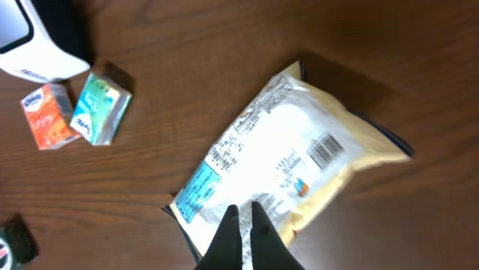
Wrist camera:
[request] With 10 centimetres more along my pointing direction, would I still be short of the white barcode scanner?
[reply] Yes.
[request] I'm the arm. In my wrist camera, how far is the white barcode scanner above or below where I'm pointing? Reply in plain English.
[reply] In end-effector coordinates, the vertical delta from the gripper's pointing axis to the white barcode scanner is 3.7 centimetres up.
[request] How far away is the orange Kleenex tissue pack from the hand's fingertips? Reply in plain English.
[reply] The straight-line distance between the gripper tips and the orange Kleenex tissue pack is 32.9 centimetres.
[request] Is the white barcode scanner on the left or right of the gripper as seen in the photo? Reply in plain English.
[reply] For alignment with the white barcode scanner, the direction of travel is left.
